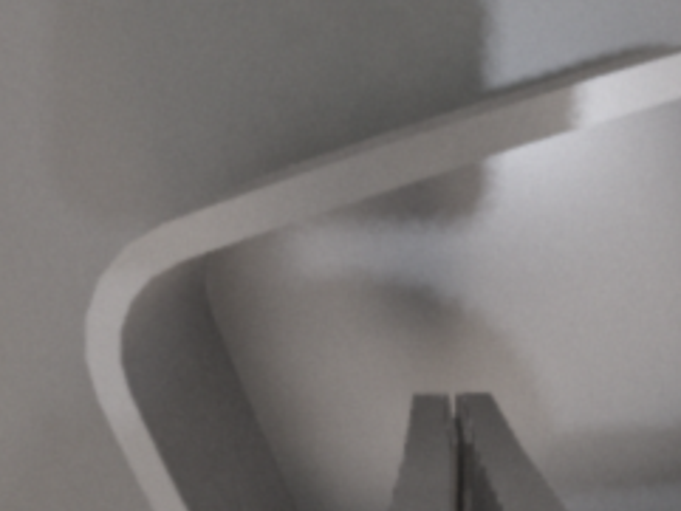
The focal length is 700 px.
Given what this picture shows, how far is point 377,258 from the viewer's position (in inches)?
4.93

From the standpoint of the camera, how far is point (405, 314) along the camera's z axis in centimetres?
12.7

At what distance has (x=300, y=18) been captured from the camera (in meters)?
0.120

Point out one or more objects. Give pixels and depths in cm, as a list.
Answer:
- tray (608, 337): 12.4 cm

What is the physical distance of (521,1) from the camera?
116 mm

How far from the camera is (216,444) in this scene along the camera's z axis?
0.369 feet
